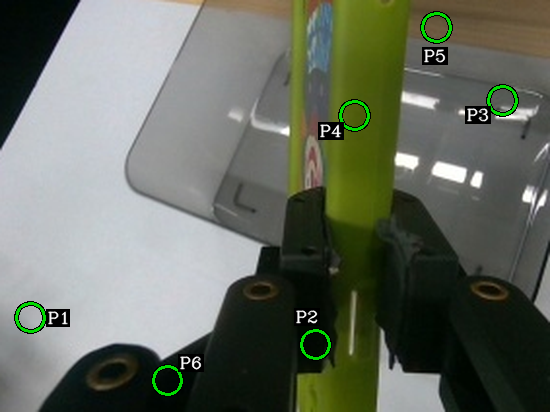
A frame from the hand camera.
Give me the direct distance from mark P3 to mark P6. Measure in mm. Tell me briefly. Roughly 292 millimetres.
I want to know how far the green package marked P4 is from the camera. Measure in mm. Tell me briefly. 79 millimetres from the camera.
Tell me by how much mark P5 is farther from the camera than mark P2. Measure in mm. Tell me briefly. It's 214 millimetres deeper.
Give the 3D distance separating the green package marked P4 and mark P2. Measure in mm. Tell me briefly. It's about 43 millimetres.
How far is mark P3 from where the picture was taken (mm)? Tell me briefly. It's roughly 278 millimetres from the lens.
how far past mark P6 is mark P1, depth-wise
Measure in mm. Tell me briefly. 327 millimetres more distance.
